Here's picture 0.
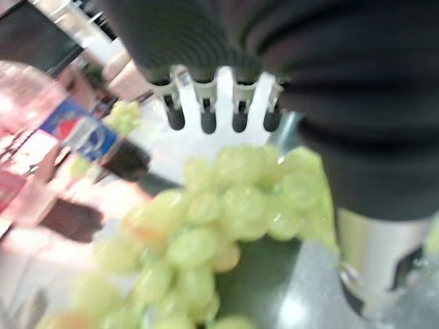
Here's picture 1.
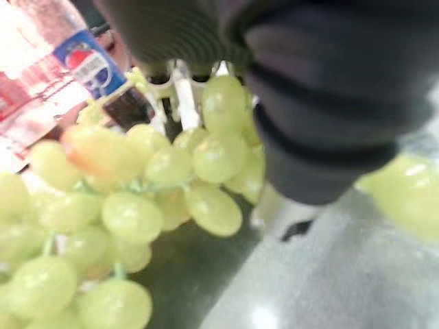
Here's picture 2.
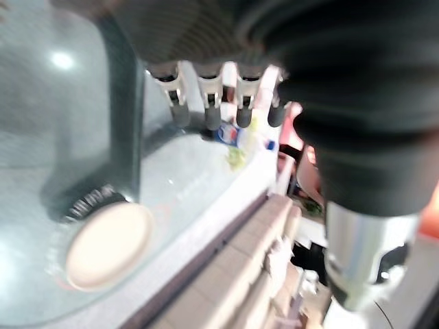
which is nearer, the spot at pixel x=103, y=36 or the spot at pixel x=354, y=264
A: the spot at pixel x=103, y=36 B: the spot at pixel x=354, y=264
B
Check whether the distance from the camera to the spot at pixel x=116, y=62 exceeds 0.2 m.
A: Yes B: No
A
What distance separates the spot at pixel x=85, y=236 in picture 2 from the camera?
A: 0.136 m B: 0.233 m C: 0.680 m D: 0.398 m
D
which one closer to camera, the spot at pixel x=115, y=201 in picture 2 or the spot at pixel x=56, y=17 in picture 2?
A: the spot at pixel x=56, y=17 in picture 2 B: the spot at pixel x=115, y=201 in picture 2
A
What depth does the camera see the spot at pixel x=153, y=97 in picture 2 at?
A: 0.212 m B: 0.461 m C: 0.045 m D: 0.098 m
B
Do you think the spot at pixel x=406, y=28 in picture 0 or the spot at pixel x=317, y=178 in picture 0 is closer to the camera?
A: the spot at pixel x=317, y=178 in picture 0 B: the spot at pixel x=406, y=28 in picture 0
B
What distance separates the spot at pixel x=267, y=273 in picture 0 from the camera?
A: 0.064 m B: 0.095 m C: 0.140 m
C
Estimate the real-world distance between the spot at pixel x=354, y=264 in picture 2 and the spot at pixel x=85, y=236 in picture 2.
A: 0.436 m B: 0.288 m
A
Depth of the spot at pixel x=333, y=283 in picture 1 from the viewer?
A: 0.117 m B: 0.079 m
A
